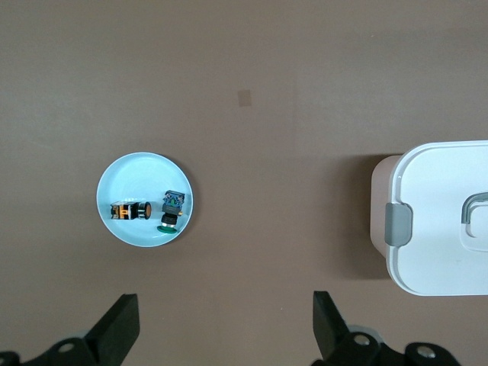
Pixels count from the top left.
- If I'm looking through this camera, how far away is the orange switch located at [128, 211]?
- 54.4 cm
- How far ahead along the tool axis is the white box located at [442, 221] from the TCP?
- 26.7 cm
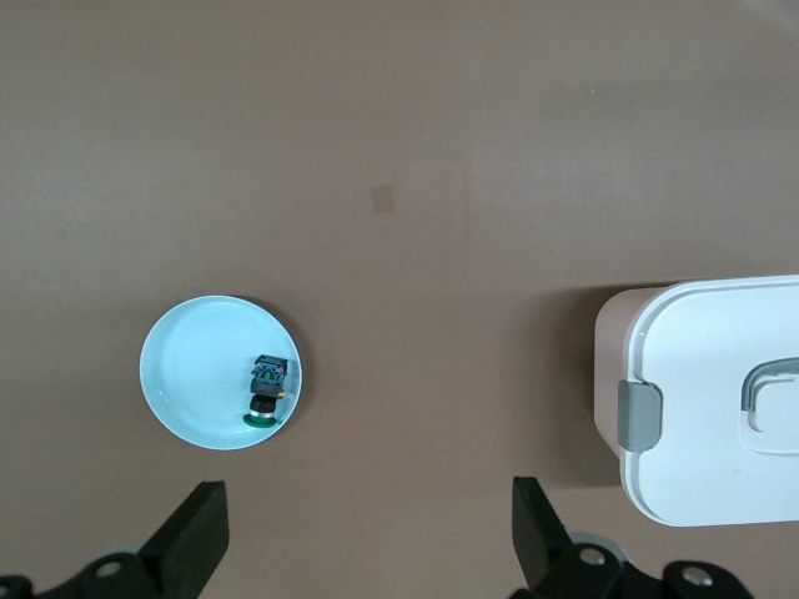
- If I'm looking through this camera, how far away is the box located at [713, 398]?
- 43.0 cm
